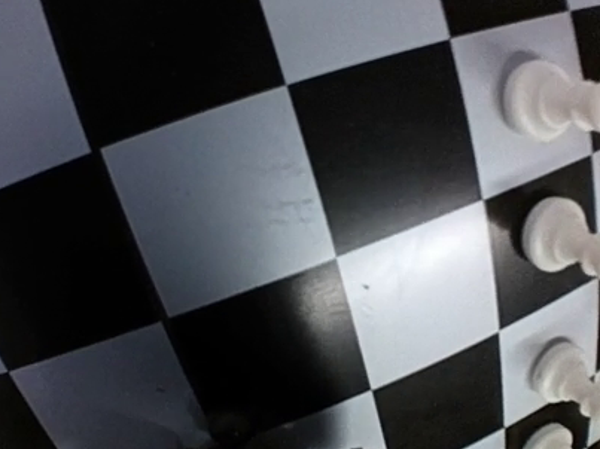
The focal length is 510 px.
Tell me the distance from the camera to the spot at (43, 54). (Unit: meters)
about 0.069 metres
how far away is the spot at (167, 305) from the camera in this shot
(Unit: meters)
about 0.085 metres
Depth reading at the spot at (34, 292) (meters)?
about 0.079 metres
Please tell me the depth of the spot at (110, 347) as seen from the camera. (Unit: meters)
about 0.085 metres
Estimate depth: the spot at (533, 30). (Unit: meters)
about 0.088 metres
distance from camera to the spot at (139, 79) (meters)?
about 0.074 metres
Checking: how far is the spot at (110, 347) from the spot at (34, 292) (meters)?
about 0.017 metres
